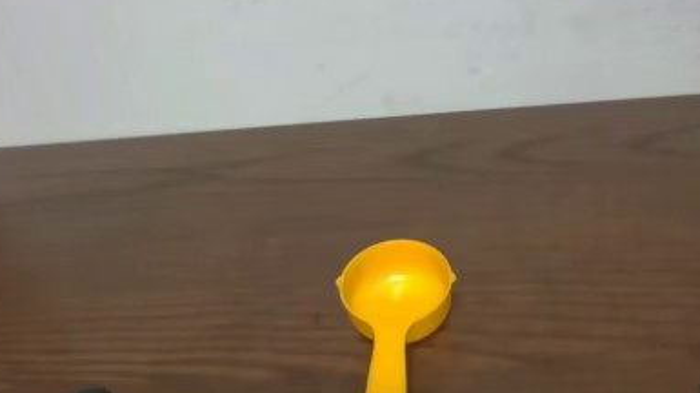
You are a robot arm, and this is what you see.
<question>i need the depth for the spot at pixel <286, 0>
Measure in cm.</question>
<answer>57.4 cm</answer>
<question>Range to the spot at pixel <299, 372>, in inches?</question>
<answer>12.7 in</answer>
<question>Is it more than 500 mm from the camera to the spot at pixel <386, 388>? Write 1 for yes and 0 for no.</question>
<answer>0</answer>
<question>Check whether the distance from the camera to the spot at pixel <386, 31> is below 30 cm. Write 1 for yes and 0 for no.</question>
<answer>0</answer>
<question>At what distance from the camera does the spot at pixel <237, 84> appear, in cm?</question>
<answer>62.2 cm</answer>
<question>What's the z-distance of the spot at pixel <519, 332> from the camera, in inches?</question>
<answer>12.7 in</answer>
